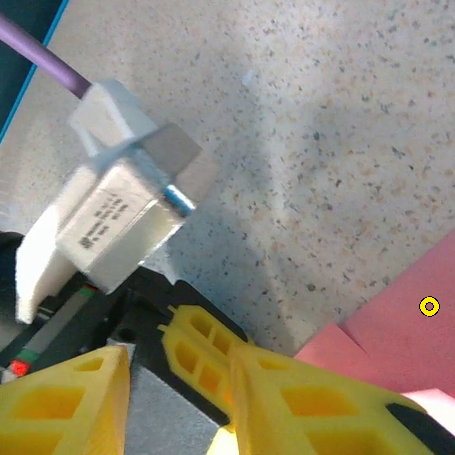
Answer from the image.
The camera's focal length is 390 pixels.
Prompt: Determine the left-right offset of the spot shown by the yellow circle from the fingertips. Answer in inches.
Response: 3.5 in right

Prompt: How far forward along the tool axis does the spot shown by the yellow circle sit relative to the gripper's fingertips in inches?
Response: 1.5 in

